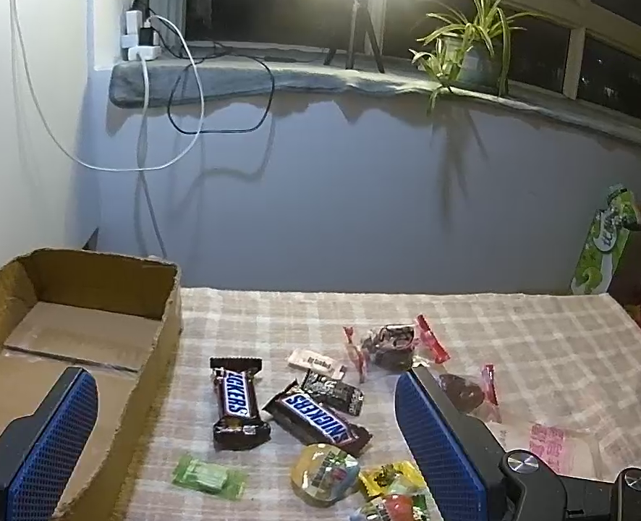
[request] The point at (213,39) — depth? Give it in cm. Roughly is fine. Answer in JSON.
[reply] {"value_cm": 139}
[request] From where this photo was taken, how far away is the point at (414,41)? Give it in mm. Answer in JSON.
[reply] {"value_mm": 1420}
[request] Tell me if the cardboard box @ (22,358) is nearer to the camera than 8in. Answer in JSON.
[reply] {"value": false}
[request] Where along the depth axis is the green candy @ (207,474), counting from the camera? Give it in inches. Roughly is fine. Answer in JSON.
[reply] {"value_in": 10}
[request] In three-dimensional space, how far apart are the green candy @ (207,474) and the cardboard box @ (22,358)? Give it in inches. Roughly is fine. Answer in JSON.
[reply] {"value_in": 8}
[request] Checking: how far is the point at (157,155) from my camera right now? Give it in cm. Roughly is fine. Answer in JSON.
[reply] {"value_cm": 78}
